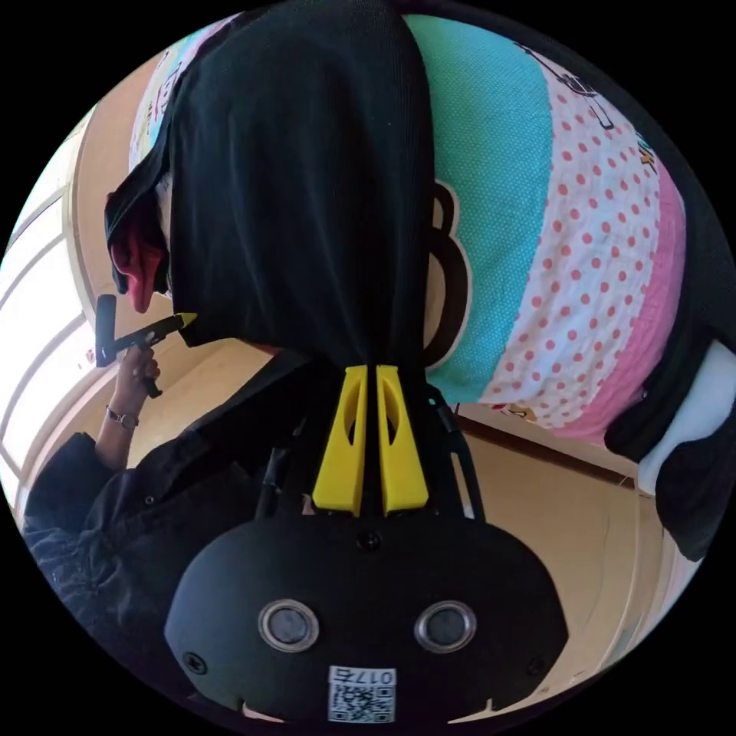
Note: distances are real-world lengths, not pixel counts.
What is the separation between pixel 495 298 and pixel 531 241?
5.2 centimetres

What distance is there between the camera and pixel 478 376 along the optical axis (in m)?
0.179

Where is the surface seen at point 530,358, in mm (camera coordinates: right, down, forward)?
(135, -14, 146)

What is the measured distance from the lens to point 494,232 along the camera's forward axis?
0.114 meters

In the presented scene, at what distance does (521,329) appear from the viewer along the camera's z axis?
0.457ft

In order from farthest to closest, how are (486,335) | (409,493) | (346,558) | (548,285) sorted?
(486,335) → (548,285) → (409,493) → (346,558)

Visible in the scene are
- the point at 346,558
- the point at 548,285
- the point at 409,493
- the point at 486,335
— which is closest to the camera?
the point at 346,558

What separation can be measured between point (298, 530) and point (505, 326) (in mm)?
179

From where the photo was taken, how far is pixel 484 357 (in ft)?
0.546

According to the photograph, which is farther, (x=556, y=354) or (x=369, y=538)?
(x=556, y=354)

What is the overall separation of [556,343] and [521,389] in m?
0.052

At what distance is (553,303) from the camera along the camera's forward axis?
0.385ft

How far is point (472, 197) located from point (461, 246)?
38 millimetres

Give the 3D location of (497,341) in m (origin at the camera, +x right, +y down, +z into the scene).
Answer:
(0.107, -0.027, 0.154)

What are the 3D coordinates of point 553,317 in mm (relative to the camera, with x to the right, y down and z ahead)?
(142, -44, 122)

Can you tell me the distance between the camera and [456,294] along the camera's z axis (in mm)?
151

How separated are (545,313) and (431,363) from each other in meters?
0.108

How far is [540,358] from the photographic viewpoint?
141mm

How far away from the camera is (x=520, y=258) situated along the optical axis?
0.115 m

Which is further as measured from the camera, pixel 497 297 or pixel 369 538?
pixel 497 297

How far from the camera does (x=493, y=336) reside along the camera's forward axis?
0.154 metres

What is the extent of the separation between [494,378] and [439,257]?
113 mm

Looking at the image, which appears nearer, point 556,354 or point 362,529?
point 362,529
